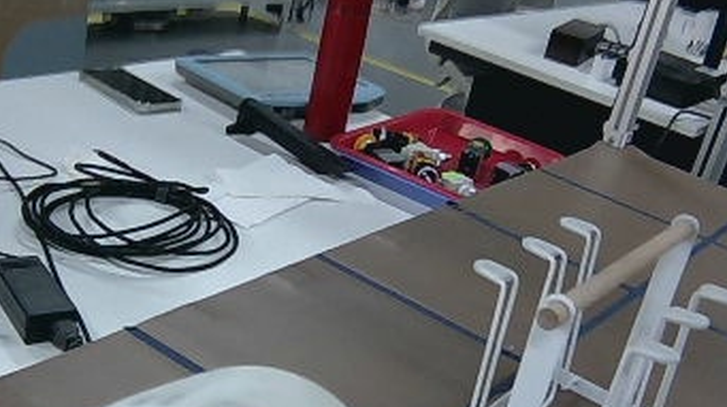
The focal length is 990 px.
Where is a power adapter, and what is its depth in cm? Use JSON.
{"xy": [37, 307], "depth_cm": 85.8}
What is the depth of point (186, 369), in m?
0.736
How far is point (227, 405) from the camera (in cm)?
17.1
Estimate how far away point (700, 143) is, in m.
1.974
